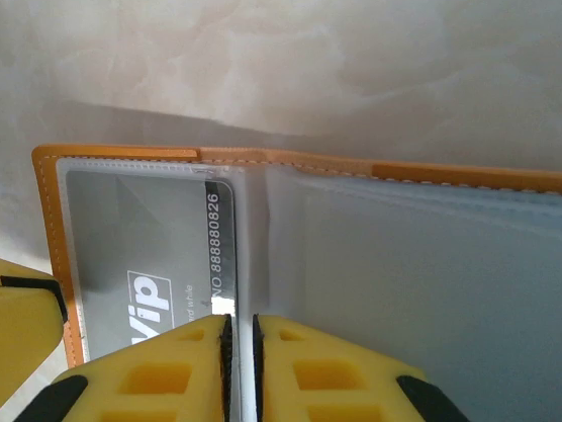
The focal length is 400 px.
1. Robot, is the grey card at (154, 247) under 1.8 cm from your finger tips?
No.
